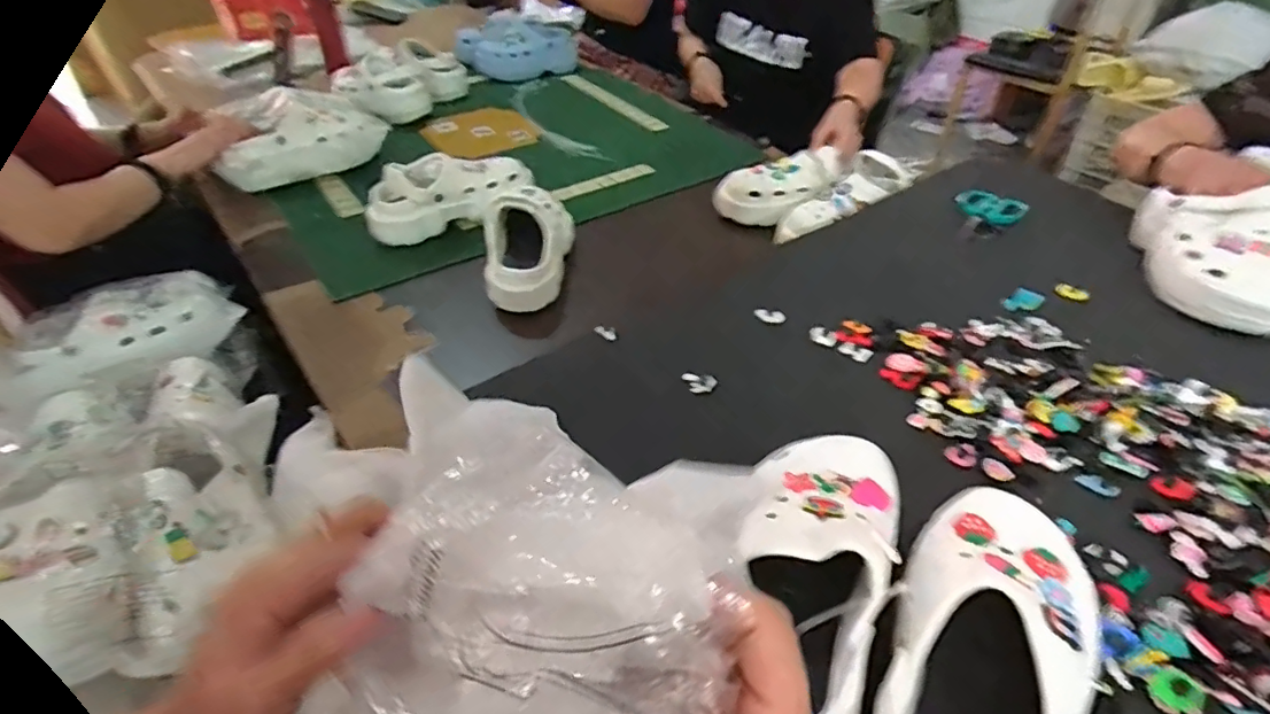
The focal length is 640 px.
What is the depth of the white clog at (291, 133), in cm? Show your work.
Opposite edges: (213, 168), (390, 125)
Physical size ≈ 32.6 cm
Size in the image = √((390 − 213)² + (168 − 125)²) = 182 px
Distance from the camera = focal length × physical size ÷ size in the image = 640 × 32.6 ÷ 182 = 114.6 cm
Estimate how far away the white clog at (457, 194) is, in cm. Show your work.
Opposite edges: (363, 213), (531, 172)
Physical size ≈ 28.3 cm
Size in the image = √((531 − 363)² + (213 − 172)²) = 173 px
Distance from the camera = focal length × physical size ÷ size in the image = 640 × 28.3 ÷ 173 = 104.7 cm
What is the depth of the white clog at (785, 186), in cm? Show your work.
Opposite edges: (713, 206), (844, 167)
Physical size ≈ 22.9 cm
Size in the image = √((844 − 713)² + (206 − 167)²) = 137 px
Distance from the camera = focal length × physical size ÷ size in the image = 640 × 22.9 ÷ 137 = 107.0 cm
